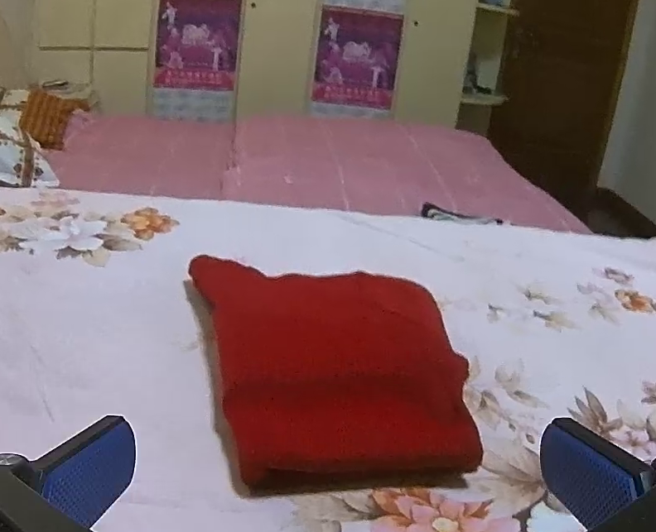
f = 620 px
1. Straight-line distance, the point at (17, 68) to the point at (382, 151)? Answer in feet. Digits only.
5.3
2. The point at (367, 468) is how far from the camera? Answer in feet. Digits only.
1.3
3. Find the red garment. Give the pixel, then the depth in feet.
(335, 364), 1.5ft
